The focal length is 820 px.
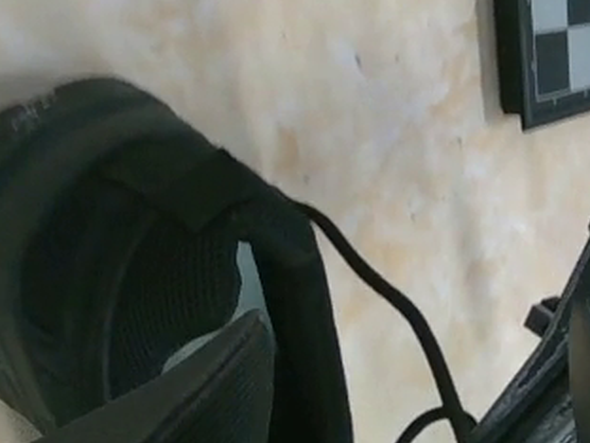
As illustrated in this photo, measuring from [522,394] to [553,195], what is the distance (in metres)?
0.314

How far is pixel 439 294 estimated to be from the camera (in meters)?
0.423

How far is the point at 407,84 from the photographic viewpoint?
391 mm

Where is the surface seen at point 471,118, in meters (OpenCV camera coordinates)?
(0.095, -0.055, 0.427)

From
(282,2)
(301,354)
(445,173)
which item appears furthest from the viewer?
(445,173)

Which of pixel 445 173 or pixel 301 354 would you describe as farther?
pixel 445 173

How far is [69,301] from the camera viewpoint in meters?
0.209

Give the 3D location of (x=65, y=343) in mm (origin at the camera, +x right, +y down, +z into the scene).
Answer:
(-55, 30, 213)

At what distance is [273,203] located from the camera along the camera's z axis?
0.651 feet

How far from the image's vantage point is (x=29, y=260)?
0.718 ft

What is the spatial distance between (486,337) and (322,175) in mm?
159

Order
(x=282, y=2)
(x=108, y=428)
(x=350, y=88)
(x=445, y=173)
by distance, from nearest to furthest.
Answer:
(x=108, y=428) < (x=282, y=2) < (x=350, y=88) < (x=445, y=173)

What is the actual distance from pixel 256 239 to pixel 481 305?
283mm

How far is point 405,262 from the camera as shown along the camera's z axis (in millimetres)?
403

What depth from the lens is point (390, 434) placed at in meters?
0.408

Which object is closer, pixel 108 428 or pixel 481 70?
pixel 108 428

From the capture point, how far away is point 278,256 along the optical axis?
0.645ft

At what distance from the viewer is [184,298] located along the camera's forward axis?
7.50 inches

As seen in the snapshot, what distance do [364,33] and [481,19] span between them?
0.089 m

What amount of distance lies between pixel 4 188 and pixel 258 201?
7.2 centimetres

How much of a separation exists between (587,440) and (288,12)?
0.250 metres

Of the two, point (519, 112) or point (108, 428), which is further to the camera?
point (519, 112)

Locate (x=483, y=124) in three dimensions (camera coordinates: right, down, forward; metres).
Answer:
(0.103, -0.053, 0.435)
